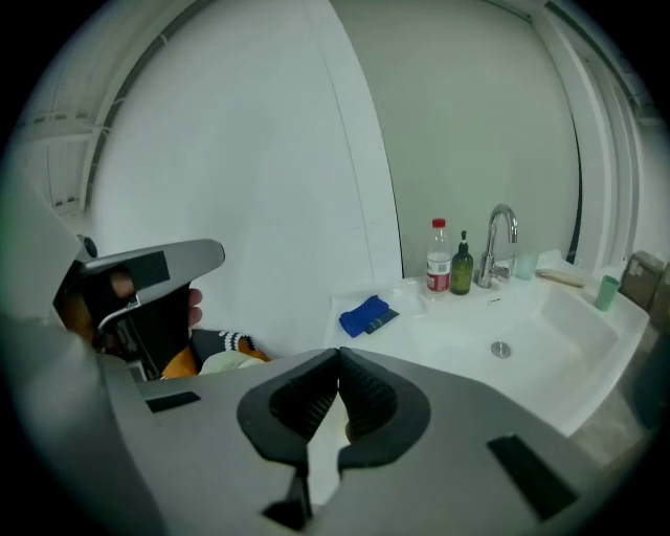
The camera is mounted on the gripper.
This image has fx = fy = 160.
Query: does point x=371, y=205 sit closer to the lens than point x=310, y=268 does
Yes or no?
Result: yes
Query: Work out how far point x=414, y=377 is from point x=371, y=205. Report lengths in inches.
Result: 18 inches
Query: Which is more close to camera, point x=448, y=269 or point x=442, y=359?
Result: point x=442, y=359
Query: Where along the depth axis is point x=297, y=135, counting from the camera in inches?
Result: 15 inches
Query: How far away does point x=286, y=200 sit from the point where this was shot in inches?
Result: 18 inches
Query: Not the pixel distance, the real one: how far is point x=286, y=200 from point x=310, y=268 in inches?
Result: 9 inches
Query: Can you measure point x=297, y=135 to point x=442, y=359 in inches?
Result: 27 inches
